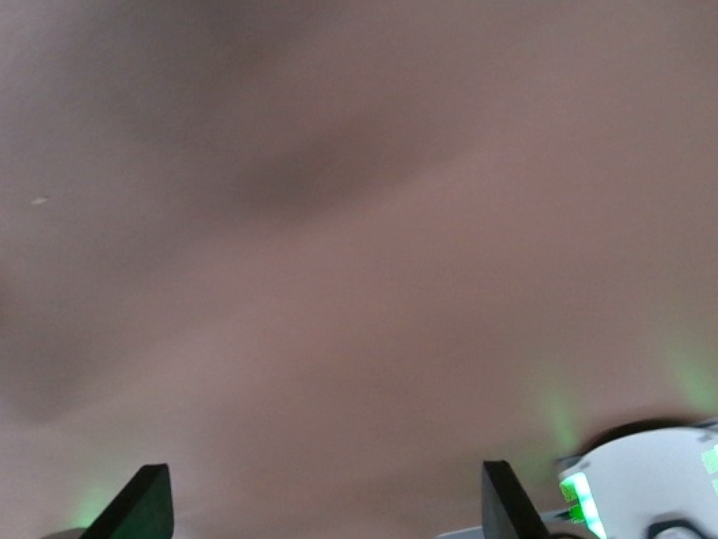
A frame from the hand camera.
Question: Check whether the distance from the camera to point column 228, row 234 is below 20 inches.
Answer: Yes.

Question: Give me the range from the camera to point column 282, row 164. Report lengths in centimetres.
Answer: Point column 282, row 164 sits about 29.3 centimetres away.

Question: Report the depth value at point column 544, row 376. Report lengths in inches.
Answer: It's 18.4 inches away.

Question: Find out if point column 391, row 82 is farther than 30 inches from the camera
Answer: No.

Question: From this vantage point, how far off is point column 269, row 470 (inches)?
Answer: I'd estimate 23.7 inches.

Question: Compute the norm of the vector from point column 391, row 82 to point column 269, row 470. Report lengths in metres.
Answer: roughly 0.487 metres

